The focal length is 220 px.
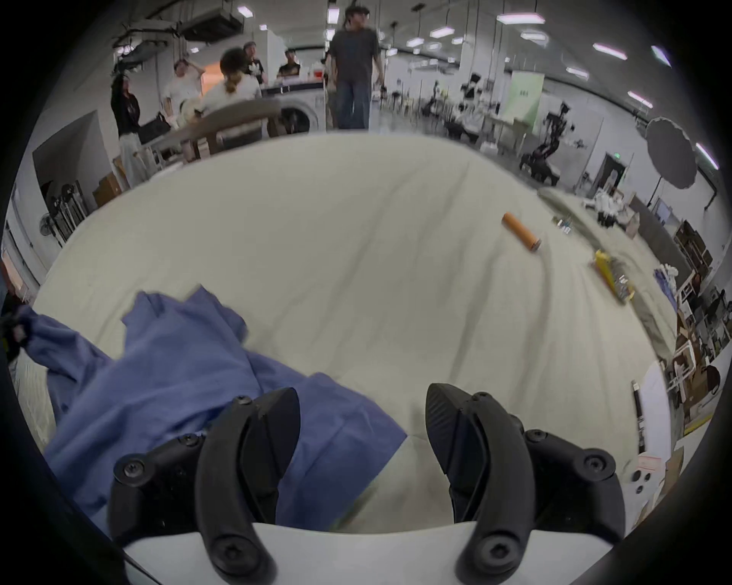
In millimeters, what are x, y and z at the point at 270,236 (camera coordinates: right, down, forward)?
(-113, -67, 234)

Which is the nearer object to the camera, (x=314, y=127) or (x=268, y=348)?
(x=268, y=348)

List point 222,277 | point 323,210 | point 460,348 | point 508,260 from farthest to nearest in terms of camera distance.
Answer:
1. point 323,210
2. point 508,260
3. point 222,277
4. point 460,348

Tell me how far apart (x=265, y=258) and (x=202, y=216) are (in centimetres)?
19.3

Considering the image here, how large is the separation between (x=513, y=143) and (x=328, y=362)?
6.021 meters

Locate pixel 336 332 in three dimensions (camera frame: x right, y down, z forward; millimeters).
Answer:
(-22, 31, 164)

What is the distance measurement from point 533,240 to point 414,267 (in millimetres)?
213

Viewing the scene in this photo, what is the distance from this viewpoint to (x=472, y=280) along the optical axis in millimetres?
204

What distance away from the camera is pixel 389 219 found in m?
0.261

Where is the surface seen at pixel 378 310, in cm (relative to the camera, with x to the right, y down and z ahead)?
(1.0, 1.5, 17.8)

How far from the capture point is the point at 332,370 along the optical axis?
0.145 meters

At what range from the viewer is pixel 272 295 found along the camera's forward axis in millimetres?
183

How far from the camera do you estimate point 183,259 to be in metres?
0.210

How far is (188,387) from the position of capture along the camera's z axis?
0.363 feet

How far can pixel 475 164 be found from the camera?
487mm

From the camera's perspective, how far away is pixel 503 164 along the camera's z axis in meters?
2.649

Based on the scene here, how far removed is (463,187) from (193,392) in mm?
480

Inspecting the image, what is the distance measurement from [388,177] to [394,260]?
220mm

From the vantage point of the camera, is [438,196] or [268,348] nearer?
[268,348]

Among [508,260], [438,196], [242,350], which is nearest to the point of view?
[242,350]

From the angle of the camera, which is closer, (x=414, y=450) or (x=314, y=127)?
(x=414, y=450)

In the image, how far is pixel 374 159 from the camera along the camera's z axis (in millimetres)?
422

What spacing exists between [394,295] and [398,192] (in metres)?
0.203
